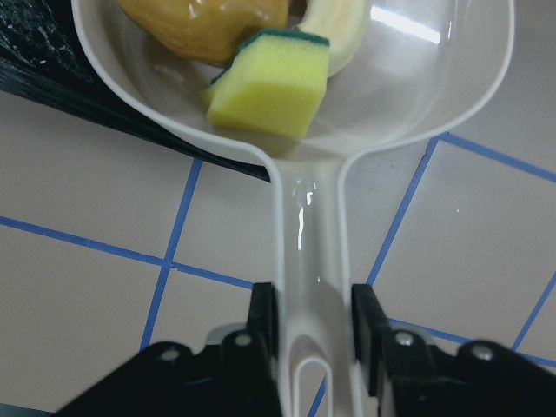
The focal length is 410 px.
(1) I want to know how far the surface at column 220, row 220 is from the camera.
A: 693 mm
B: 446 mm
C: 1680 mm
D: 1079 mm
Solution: B
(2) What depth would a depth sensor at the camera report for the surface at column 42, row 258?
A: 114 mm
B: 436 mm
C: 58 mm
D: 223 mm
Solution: B
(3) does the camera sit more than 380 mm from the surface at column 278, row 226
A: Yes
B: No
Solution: B
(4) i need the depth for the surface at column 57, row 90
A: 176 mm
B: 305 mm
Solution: B
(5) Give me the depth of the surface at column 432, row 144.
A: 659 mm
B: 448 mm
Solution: B
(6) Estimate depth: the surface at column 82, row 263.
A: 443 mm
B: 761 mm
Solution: A
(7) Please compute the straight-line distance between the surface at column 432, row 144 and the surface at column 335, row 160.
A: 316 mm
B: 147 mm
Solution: A
